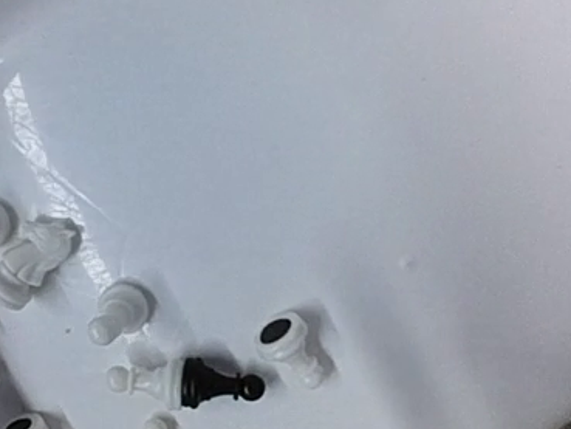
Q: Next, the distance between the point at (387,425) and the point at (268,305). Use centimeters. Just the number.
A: 5.6
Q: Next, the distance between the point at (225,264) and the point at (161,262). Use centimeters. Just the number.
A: 1.9
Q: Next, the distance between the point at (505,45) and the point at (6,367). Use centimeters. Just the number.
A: 19.2
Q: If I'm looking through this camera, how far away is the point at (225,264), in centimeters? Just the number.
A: 15.0
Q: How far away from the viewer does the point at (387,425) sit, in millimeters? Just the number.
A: 158
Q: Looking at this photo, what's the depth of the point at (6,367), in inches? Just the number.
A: 6.4
